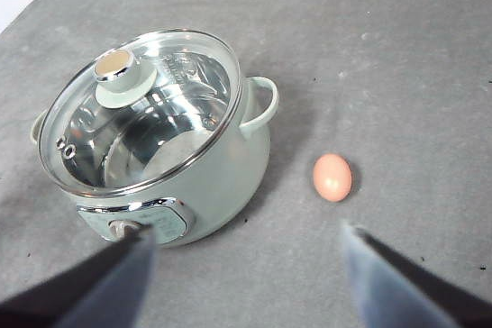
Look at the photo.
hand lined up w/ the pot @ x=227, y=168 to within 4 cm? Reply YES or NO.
NO

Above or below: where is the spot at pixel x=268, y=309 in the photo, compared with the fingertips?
below

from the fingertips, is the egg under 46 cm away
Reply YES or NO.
YES

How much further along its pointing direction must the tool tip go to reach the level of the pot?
27 cm

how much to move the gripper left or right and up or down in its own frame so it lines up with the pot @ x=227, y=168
left 3 cm / down 9 cm

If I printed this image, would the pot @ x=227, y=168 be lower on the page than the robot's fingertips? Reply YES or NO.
NO

